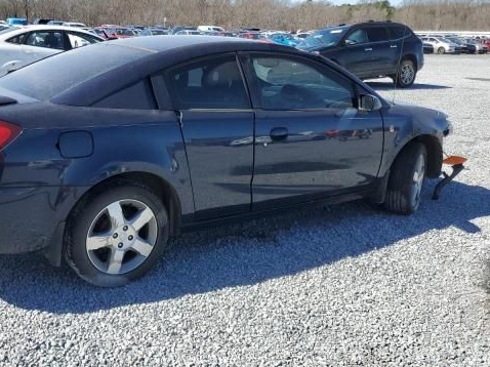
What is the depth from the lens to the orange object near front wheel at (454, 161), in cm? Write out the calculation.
Edge pixels: (443, 160), (466, 160)
Physical size across the view: about 23.6 cm
Apparent size = 466 - 443 = 23 px
Focal length: about 500 px
Distance = focal length * physical size / apparent size = 500 * 23.6 / 23 = 513.0 cm
